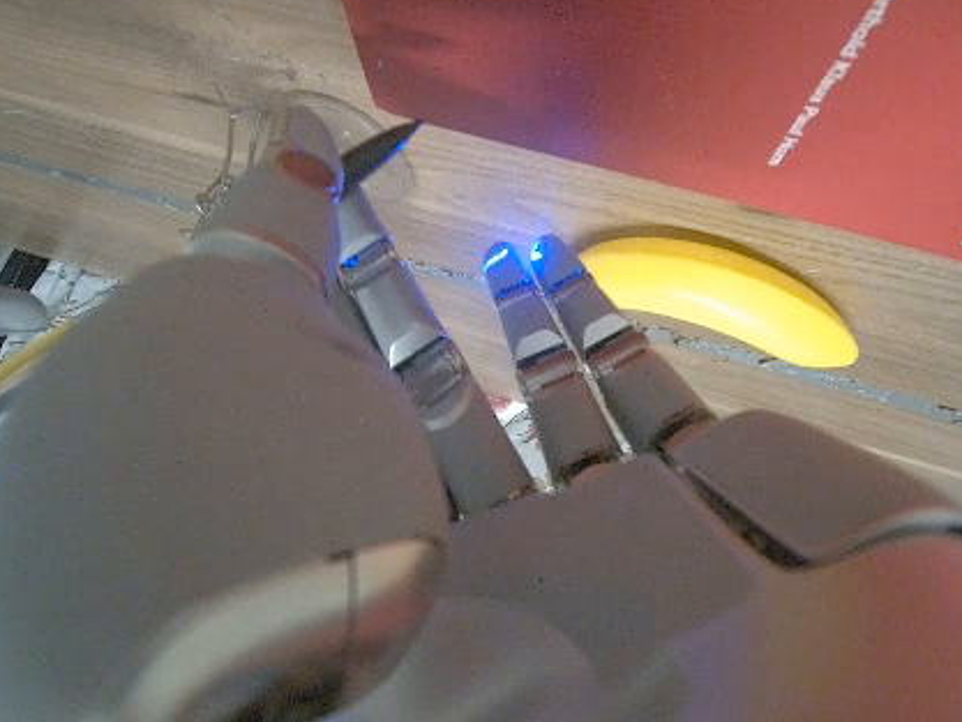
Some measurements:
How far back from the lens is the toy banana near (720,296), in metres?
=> 0.248 m
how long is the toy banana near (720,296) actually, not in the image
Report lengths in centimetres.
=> 14.1 cm
